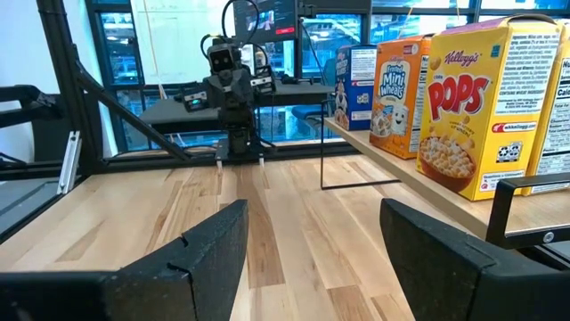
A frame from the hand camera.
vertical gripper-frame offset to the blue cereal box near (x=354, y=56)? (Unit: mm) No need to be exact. 51 up
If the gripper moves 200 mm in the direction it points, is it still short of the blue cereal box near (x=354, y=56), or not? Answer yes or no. yes
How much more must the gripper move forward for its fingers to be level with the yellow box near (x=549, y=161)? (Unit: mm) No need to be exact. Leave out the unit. 89
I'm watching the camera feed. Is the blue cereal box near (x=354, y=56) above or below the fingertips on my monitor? above
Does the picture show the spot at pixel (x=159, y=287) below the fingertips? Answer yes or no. yes
